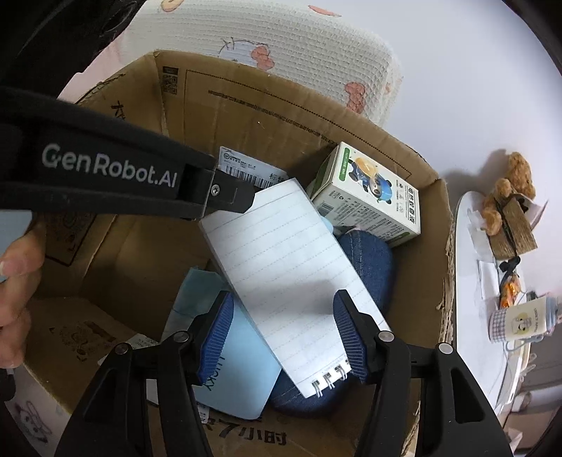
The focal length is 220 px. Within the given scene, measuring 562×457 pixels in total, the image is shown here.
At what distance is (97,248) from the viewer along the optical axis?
17.6 centimetres

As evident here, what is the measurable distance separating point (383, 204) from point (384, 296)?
2.92 inches

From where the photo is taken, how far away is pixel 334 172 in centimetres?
14.6

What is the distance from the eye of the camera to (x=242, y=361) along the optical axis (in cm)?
12.6

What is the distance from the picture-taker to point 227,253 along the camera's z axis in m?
0.141

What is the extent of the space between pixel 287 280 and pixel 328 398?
0.103 m

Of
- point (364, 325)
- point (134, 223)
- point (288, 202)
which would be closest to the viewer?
point (364, 325)

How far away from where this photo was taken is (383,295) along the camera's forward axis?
15.8 cm

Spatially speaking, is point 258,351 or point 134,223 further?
point 134,223

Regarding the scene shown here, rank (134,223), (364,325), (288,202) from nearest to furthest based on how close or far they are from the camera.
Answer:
(364,325) → (288,202) → (134,223)

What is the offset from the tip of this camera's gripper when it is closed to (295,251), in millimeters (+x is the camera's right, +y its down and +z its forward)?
(8, -26, 17)

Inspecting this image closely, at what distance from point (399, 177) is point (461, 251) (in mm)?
297

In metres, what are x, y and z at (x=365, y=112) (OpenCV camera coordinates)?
(0.136, -0.199, 0.290)

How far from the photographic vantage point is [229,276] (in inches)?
5.36

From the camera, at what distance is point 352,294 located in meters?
0.140

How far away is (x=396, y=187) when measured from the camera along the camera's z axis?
0.162 meters

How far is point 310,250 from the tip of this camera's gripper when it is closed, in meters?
0.038

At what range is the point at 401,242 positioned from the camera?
6.74 inches

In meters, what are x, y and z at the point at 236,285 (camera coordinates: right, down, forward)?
(-0.029, 0.032, 0.135)

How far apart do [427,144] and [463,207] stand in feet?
0.638

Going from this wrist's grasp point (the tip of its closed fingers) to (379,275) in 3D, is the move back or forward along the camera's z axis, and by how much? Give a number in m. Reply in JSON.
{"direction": "forward", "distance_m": 0.031}

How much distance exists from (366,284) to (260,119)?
0.164 metres

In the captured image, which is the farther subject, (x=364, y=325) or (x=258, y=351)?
(x=258, y=351)

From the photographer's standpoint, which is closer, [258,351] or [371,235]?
[258,351]

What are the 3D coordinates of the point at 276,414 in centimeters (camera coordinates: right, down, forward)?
(-0.4, 14.4, 13.0)

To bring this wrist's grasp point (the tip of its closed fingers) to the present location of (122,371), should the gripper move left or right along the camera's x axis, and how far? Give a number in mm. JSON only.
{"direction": "left", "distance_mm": 58}

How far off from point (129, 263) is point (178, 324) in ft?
0.409
